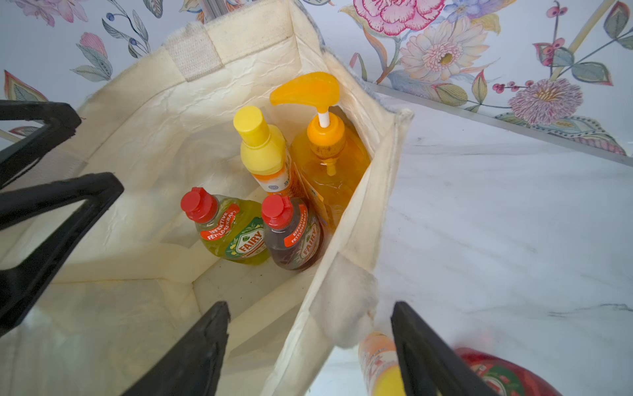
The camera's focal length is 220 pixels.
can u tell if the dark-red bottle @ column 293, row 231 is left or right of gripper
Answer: Left.
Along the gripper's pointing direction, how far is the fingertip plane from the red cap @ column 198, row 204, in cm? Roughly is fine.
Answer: 12 cm.
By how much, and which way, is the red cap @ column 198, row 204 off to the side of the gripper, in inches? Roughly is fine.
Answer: 4 in to the left.
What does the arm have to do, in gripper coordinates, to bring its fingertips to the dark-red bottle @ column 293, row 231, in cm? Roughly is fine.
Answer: 2 cm to the left, 5 cm down and 12 cm forward.
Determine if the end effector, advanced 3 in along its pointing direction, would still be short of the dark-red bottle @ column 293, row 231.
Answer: Yes.
